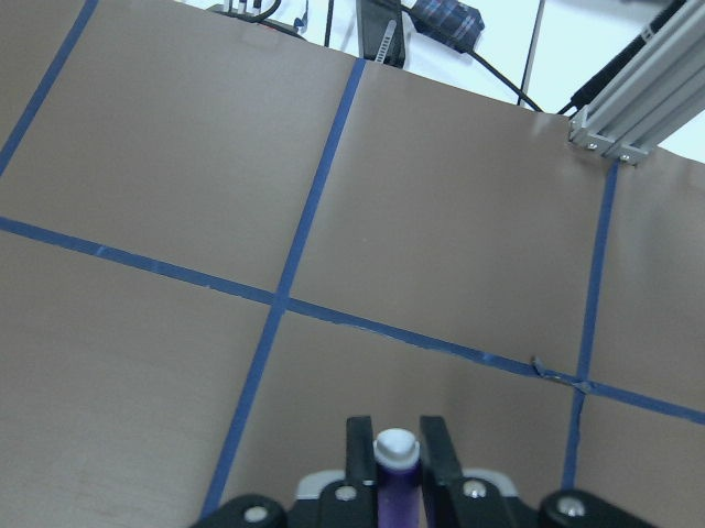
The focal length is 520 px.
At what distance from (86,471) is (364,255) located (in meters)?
0.244

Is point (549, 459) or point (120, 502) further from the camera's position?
point (549, 459)

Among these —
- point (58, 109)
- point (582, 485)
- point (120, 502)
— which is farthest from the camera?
point (58, 109)

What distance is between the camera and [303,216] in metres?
0.409

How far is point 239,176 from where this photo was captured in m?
0.411

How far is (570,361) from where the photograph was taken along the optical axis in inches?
15.84

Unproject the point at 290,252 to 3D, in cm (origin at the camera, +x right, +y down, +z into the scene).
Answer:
(-5.5, -0.8, 40.0)

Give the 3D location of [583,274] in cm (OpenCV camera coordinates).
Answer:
(18.2, 0.9, 42.3)

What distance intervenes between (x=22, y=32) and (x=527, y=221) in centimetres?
44.4

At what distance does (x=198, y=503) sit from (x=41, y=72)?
0.356 metres

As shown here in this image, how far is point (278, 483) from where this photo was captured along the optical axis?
0.356 m

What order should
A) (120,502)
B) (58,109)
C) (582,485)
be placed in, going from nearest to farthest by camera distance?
(120,502)
(582,485)
(58,109)

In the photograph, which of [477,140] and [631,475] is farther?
[477,140]

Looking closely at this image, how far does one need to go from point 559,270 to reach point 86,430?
372 millimetres

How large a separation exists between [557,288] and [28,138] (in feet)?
1.425

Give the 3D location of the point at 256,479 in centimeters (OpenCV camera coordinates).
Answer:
(-7.3, 14.9, 35.6)

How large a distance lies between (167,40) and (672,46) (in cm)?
38.4

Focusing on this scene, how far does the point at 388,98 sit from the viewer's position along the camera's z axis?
0.443 m

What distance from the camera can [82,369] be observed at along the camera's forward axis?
361 mm

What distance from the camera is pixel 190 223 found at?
396 mm

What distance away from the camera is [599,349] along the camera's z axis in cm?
40.8

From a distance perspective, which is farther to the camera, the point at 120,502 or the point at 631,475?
the point at 631,475

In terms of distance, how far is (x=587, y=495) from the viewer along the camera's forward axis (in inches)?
4.22
